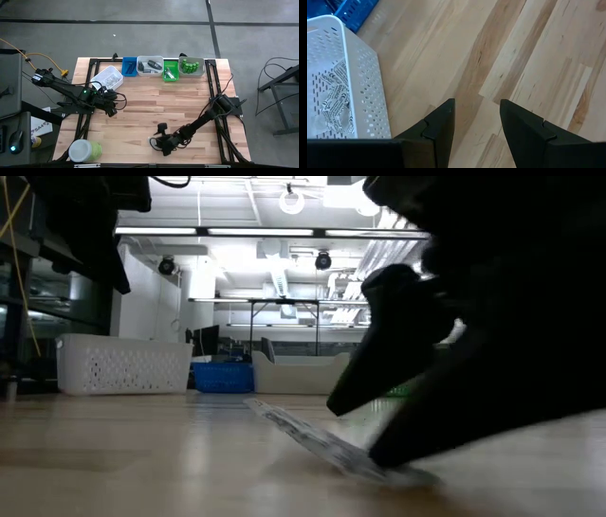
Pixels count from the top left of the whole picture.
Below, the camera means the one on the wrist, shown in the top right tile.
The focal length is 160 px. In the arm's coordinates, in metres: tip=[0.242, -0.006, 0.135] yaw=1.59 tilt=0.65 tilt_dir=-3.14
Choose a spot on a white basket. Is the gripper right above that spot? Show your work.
White basket: pixel (332, 89)
Spot straight below the gripper: (469, 119)
Error right in the image ≈ -0.204 m
Error up in the image ≈ 0.044 m
Image right, in the arm's axes = (cos(yaw), sin(yaw)) = (cos(1.59), sin(1.59)) = (-0.019, 1.000)
Image up, in the arm's axes = (-sin(yaw), cos(yaw)) = (-1.000, -0.019)
Move = error right × image right + error up × image up = -0.204 × (-0.019, 1.000) + 0.044 × (-1.000, -0.019) = (-0.040, -0.205) m
Target = tip + move = (0.242, -0.006) + (-0.040, -0.205) = (0.202, -0.211) m
Length of the move = √((-0.040)² + (-0.205)²) = 0.209 m
Lined up (within 0.02 m)? 0.209 ≥ 0.02, so no
